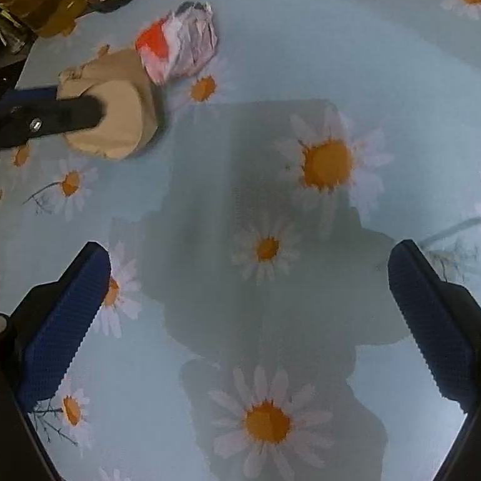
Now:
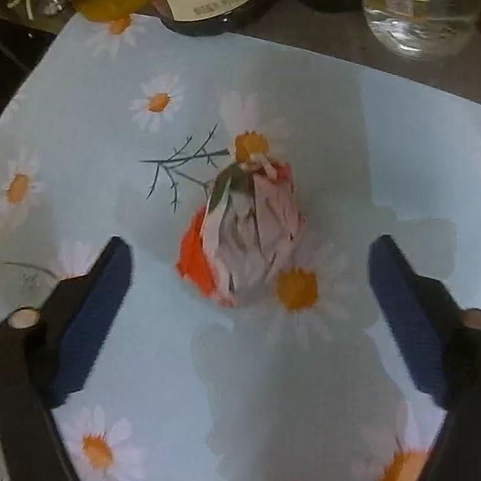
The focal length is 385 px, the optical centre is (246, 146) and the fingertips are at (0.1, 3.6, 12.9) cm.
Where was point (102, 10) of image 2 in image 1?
[54, 25]
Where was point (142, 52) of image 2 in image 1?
[87, 34]
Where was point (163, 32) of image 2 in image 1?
[98, 17]
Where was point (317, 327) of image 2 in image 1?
[221, 100]
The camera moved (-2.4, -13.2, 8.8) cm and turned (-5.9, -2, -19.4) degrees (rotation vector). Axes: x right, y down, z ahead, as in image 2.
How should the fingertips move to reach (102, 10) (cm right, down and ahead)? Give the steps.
Match in image 1: (54, 25)
Lens distortion: too large to triangulate
Estimated depth ≈ 29.4 cm
Right of the camera ≈ -12.1 cm
Down from the camera ≈ -11.4 cm
From the fingertips = (right, down, depth) − fingertips = (-12.1, -11.4, 29.4) − (0.1, 3.6, 12.9) = (-12.2, -15.0, 16.5) cm
If I closed now, would that point be between the fingertips? no
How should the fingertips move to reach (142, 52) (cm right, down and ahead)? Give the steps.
Match in image 1: (87, 34)
Lens distortion: too large to triangulate
Estimated depth ≈ 26.7 cm
Right of the camera ≈ -7.6 cm
Down from the camera ≈ -6.8 cm
From the fingertips = (right, down, depth) − fingertips = (-7.6, -6.8, 26.7) − (0.1, 3.6, 12.9) = (-7.7, -10.4, 13.8) cm
If I closed now, would that point be between the fingertips? no
